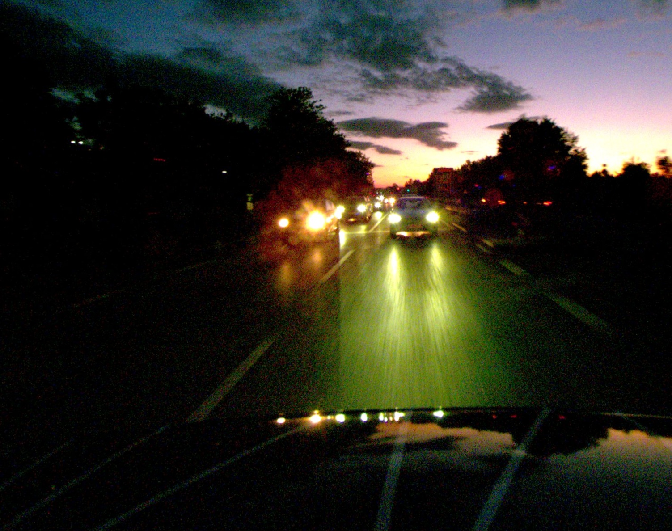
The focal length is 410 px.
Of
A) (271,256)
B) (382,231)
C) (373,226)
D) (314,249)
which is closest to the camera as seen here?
(271,256)

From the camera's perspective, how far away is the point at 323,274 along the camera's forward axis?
9.01m

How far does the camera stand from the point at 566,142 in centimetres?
4733

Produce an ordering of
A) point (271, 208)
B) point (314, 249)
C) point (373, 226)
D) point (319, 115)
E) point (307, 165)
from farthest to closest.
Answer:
point (307, 165) > point (319, 115) > point (271, 208) > point (373, 226) > point (314, 249)

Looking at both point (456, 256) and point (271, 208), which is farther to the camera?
point (271, 208)

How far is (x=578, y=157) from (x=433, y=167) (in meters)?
19.0

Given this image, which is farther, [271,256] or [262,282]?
[271,256]

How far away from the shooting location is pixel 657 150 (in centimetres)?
2530

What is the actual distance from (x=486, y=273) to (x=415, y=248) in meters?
4.55

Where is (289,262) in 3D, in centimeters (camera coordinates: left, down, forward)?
(114, -10, 1102)

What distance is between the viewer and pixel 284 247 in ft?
47.9

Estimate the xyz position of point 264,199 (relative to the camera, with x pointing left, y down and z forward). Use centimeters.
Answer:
(732, -696, 4425)

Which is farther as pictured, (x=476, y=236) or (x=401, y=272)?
(x=476, y=236)

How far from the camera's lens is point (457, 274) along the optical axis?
26.3 feet

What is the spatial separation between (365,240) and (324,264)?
190 inches

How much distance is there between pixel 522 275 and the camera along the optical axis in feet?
24.6

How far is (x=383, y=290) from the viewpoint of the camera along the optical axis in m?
7.22

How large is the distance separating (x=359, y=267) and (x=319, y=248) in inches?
157

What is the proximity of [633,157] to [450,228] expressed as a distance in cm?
4387

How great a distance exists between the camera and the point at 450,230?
16667 millimetres

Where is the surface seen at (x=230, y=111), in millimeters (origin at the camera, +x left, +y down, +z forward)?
(20073, -29579, 79828)

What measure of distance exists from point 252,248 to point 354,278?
7202 mm

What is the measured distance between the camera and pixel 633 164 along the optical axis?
4546 centimetres
